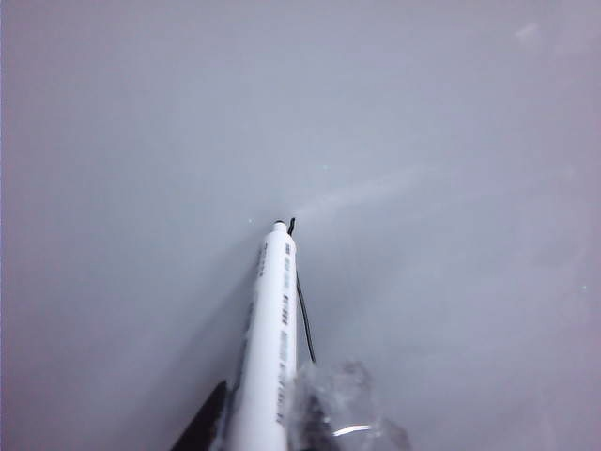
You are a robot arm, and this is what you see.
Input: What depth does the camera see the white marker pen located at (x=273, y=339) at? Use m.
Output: 0.110m from the camera.
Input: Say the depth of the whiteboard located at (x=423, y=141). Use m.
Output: Its depth is about 0.165m.
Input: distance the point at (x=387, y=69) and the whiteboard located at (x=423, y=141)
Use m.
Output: About 0.030m.
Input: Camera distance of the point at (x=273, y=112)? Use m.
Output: It's about 0.173m away.
